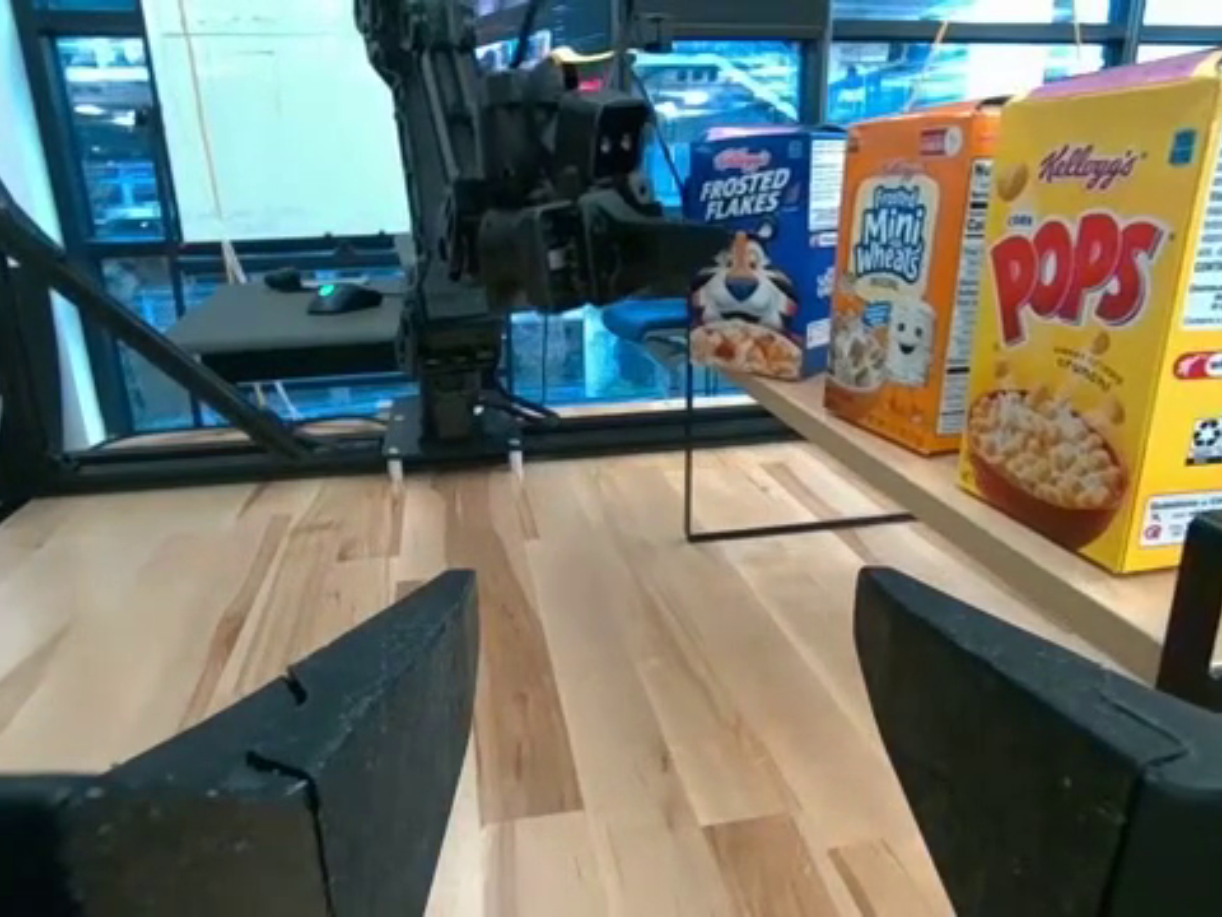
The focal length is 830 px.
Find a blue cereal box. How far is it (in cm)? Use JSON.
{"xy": [767, 169], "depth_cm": 41.8}
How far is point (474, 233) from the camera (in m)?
0.541
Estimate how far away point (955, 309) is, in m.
0.285
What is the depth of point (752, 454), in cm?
77.8
